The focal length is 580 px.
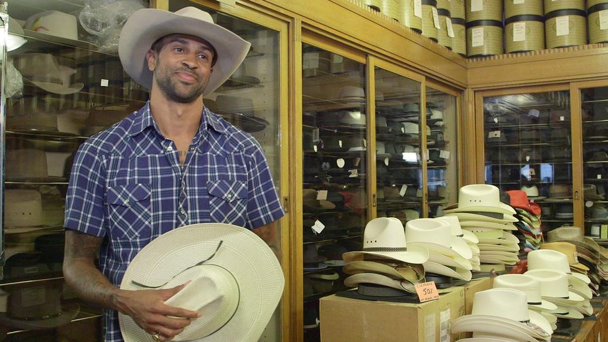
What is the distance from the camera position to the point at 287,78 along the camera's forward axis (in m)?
3.44

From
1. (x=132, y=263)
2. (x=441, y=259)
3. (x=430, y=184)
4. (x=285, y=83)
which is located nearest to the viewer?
(x=132, y=263)

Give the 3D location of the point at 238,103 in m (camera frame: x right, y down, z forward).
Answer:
(-0.38, -0.39, 3.29)

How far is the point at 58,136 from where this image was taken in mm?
2411

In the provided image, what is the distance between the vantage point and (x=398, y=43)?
470 centimetres

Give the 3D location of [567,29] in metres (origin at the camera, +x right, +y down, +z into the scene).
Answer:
(2.67, -1.43, 5.86)

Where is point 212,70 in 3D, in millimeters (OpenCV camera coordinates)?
(-338, -370, 2134)

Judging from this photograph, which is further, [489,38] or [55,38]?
[489,38]

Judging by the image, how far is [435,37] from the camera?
544 cm

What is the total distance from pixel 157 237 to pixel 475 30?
5.36m

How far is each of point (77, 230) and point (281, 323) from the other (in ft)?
6.01

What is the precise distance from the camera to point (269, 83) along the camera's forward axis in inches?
136

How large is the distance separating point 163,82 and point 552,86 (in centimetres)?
522

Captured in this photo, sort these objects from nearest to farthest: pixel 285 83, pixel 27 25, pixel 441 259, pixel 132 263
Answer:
1. pixel 132 263
2. pixel 27 25
3. pixel 441 259
4. pixel 285 83

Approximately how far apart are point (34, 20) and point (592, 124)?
5.55m

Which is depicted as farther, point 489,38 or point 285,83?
point 489,38

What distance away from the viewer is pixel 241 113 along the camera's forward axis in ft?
10.8

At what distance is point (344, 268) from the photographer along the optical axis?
9.07ft

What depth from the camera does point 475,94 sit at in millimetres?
6386

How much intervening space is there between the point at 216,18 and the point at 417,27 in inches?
101

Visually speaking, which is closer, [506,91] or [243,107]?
[243,107]

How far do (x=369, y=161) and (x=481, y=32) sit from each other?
270 centimetres

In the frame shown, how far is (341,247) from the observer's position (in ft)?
13.7
